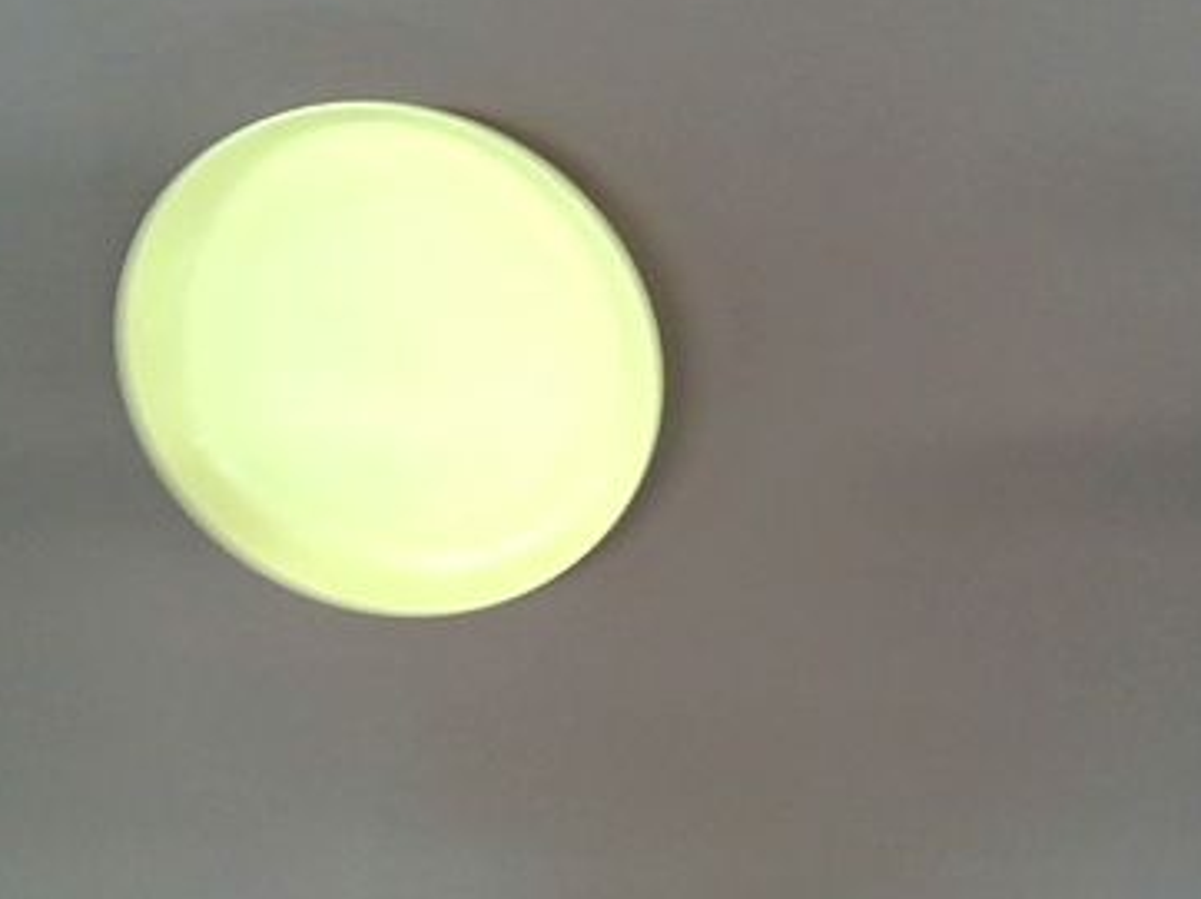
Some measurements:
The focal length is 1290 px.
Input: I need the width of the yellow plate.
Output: 185 mm
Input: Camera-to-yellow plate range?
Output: 448 mm
